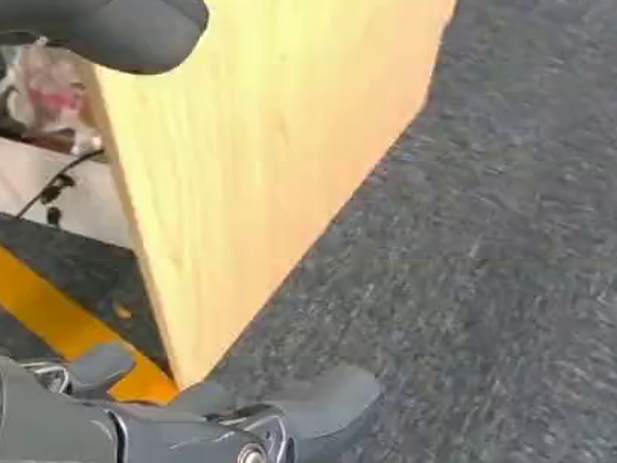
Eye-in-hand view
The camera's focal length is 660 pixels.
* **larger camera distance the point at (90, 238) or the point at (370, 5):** point at (90, 238)
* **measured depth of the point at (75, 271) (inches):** 30.2
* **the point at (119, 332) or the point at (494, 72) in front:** point at (119, 332)
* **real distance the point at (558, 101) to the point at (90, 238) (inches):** 26.3
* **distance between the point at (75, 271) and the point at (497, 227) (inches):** 20.2
